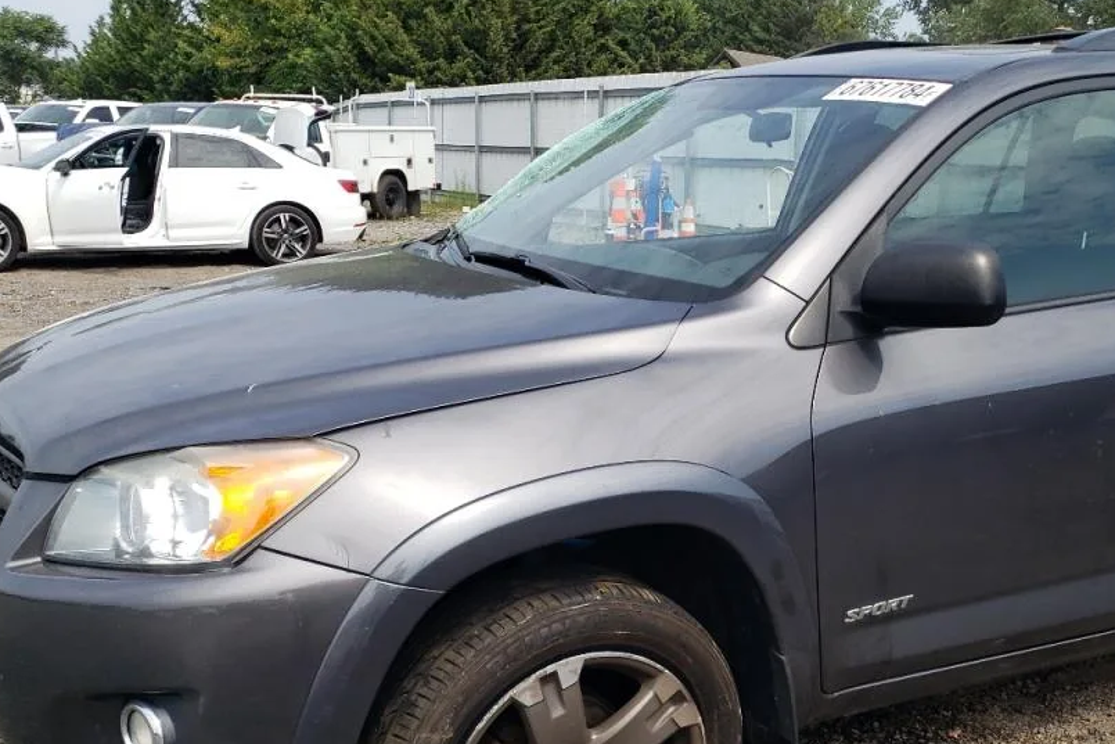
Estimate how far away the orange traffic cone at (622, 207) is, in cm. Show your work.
Edge pixels: (622, 174), (619, 241)
Actual size ≈ 16.1 cm
Apparent size = √((622 − 619)² + (241 − 174)²) = 67 px
Focal length ≈ 1420 px
Depth = focal length × actual size ÷ apparent size = 1420 × 16.1 ÷ 67 = 341.2 cm
